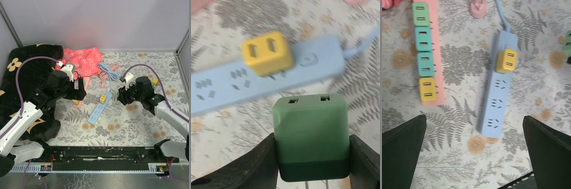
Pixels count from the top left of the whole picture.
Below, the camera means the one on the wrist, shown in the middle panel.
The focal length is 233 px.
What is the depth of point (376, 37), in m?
0.277
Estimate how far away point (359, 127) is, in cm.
26.9
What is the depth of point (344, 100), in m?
0.123
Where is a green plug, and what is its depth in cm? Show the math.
Pixel: (312, 127)
Edges: (275, 140), (348, 135)
Size in pixels = sqrt((348 - 275)^2 + (140 - 135)^2) = 73 px
Physical size ≈ 3.9 cm
Depth = focal length * physical size / size in pixels = 233 * 3.9 / 73 = 12.4 cm
